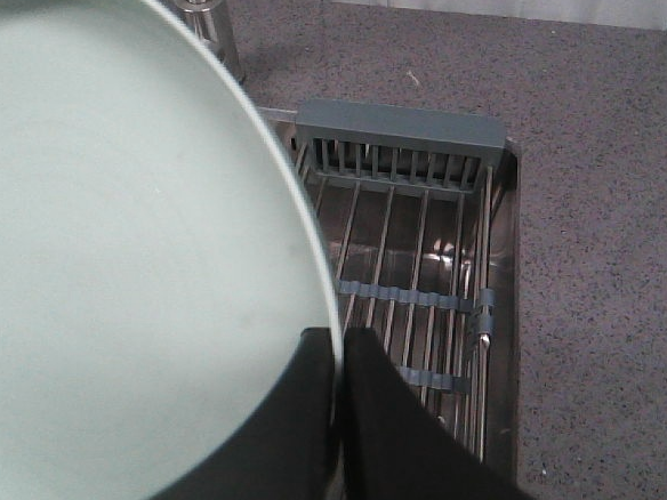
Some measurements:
Pixel (555, 488) is at a depth of 33.6 cm.
From the lens, pixel (114, 425) is about 15.7 cm away.
From the lens, pixel (289, 95) is about 53.7 cm away.
Pixel (596, 201) lies at roughly 44.6 cm from the camera.
The depth at pixel (200, 10) is 47.3 cm.
The camera sees pixel (192, 88) at a depth of 13.1 cm.
